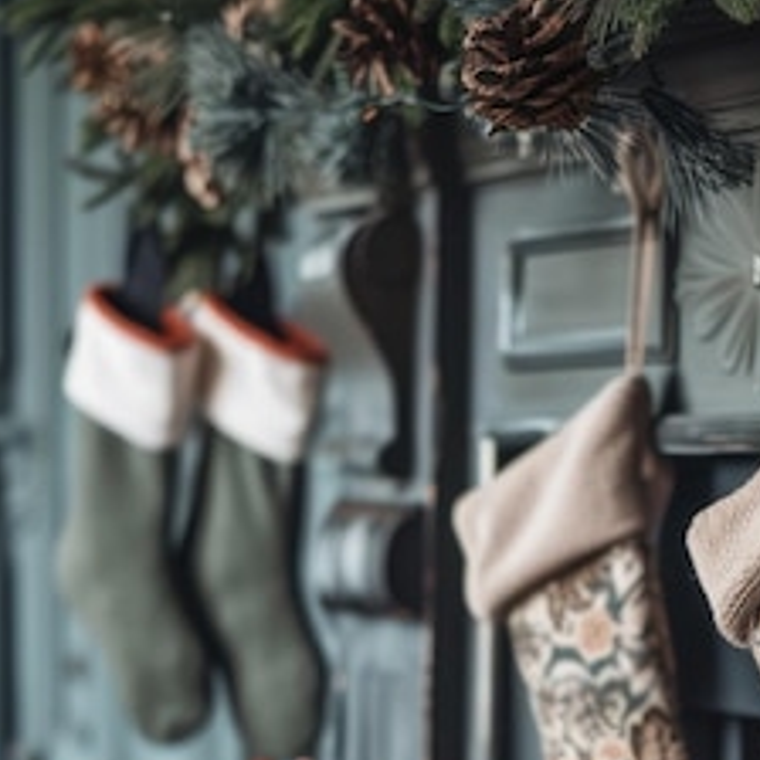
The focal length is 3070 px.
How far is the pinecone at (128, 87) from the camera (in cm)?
343.0
